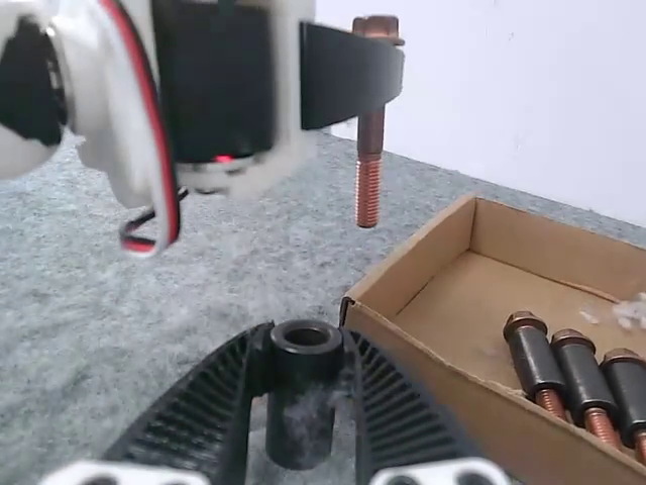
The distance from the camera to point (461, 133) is 16.3 in.
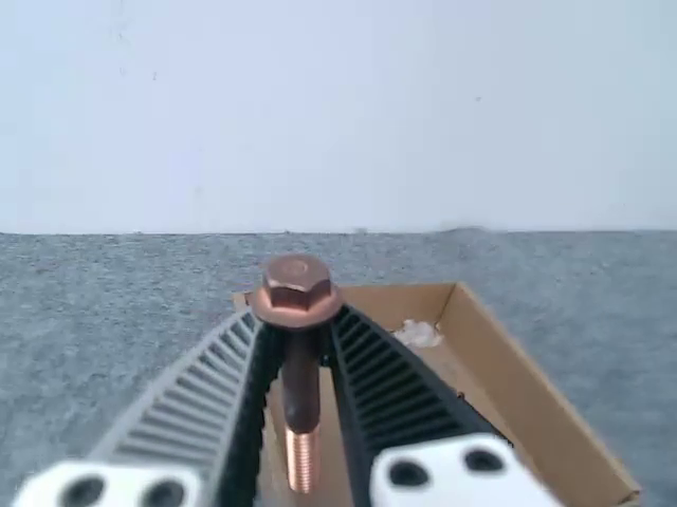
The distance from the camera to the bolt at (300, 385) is 5.0 in.
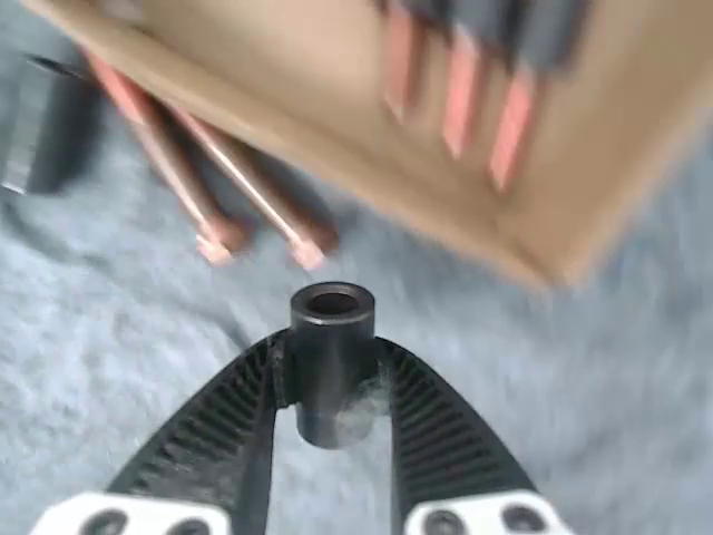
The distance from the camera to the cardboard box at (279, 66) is 6.0 in.
